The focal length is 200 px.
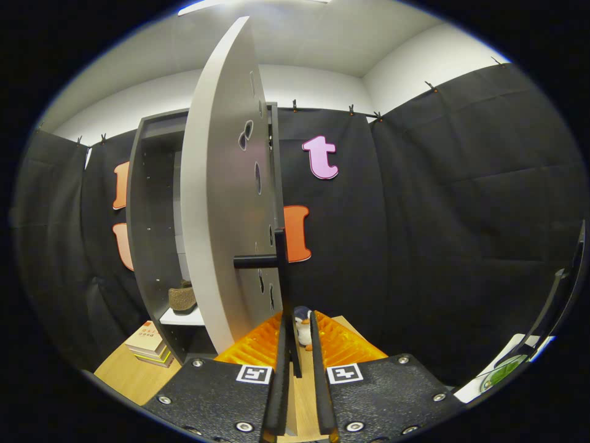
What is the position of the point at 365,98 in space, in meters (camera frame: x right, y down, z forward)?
(0.457, -0.946, 1.037)

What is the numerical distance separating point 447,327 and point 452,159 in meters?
0.827

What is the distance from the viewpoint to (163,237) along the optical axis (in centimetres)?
52.9

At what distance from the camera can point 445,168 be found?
631mm

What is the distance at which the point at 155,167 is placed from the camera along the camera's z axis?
18.85 inches

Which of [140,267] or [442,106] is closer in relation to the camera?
[140,267]

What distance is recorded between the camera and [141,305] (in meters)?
0.727

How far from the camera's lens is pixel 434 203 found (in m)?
0.706

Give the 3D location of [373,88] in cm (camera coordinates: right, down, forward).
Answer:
(52.2, -104.1, 99.0)

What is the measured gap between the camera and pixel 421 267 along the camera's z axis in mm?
776

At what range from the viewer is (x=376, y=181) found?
95.5 cm

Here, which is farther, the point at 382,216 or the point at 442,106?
the point at 382,216

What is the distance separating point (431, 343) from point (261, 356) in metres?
1.058

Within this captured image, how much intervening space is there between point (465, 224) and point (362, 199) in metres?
0.513

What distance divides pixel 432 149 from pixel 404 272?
69.0cm

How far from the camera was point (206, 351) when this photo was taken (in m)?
0.461

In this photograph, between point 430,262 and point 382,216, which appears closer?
point 430,262
